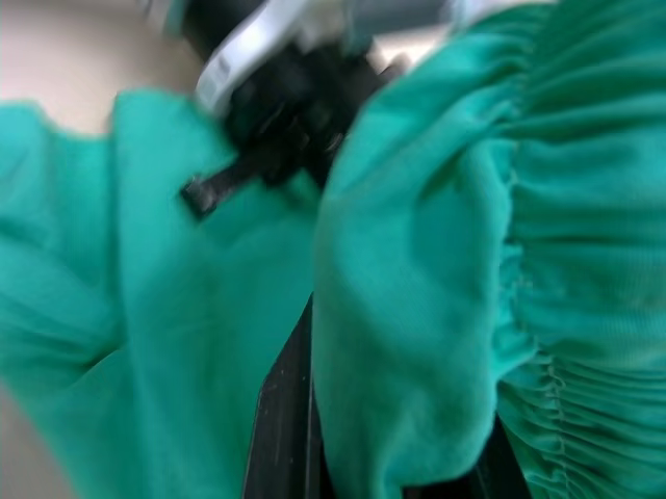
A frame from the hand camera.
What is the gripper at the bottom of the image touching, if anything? Teal green fabric.
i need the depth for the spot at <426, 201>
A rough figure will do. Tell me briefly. Somewhere near 6 centimeters.
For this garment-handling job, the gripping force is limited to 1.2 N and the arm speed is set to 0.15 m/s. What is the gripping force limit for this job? 1.2 N
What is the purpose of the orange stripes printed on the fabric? The fabric has no orange stripes; it is plain teal green.
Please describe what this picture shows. The picture shows a close-up of teal green fabric with a gathered, stitched section on the right, dark gripper fingers at the bottom, and a blurred black and grey mechanical device in the background.
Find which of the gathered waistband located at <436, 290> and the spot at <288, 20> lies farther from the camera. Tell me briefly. The spot at <288, 20> is deeper.
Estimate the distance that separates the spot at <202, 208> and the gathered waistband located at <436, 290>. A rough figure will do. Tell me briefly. Looks like 10 centimeters.
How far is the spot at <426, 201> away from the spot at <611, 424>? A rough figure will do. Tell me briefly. 6 centimeters or so.
